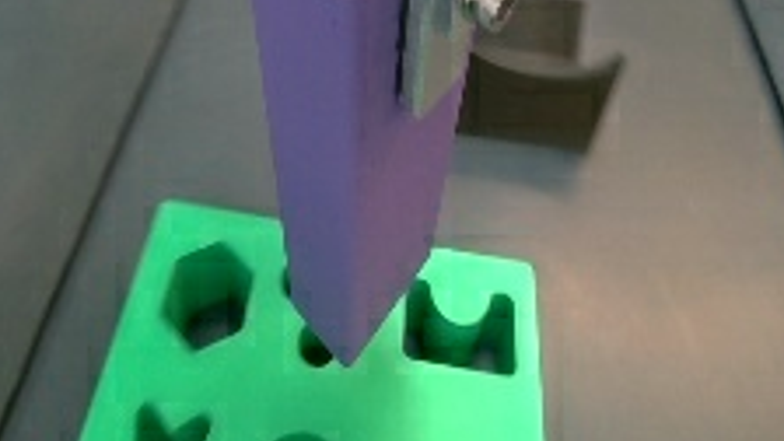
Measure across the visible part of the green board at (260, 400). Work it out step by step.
Actual size ≈ 22.9 cm
Edges: (96, 400), (540, 400)
Size in the image = 540 - 96 = 444 px
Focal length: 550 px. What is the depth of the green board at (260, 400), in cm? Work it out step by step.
Depth = focal length · actual size / size in the image = 550 · 22.9 / 444 = 28.4 cm
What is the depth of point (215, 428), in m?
0.27
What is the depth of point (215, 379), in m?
0.28
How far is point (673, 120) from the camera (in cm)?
45.6
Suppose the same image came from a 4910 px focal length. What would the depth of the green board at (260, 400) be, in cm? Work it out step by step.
Depth = focal length · actual size / size in the image = 4910 · 22.9 / 444 = 253.2 cm
